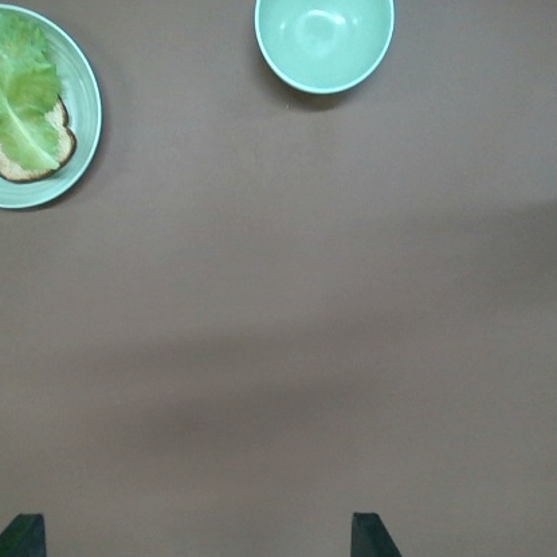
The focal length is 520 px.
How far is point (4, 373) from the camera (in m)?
0.617
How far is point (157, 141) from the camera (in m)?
0.566
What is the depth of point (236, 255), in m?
0.592
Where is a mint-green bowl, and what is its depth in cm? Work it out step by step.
Location: (322, 46)
Endpoints: (261, 46), (388, 46)
Size in the image = 388 - 261 = 127 px
Physical size ≈ 12.4 cm
Depth = focal length × physical size / size in the image = 520 × 12.4 / 127 = 50.8 cm
